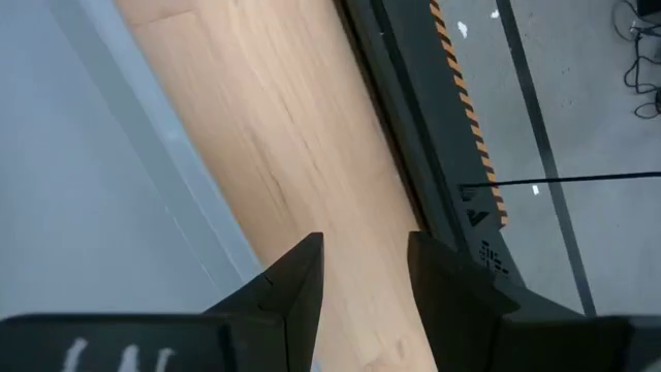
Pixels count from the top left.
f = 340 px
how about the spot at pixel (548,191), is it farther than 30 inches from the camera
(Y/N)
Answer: Y.
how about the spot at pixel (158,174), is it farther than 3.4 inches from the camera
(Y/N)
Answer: Y.
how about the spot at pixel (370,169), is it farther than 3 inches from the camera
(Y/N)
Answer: Y.
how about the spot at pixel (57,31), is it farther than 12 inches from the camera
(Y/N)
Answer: N.
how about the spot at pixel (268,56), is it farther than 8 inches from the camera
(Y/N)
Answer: N.
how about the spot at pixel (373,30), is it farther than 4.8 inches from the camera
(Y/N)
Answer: Y.
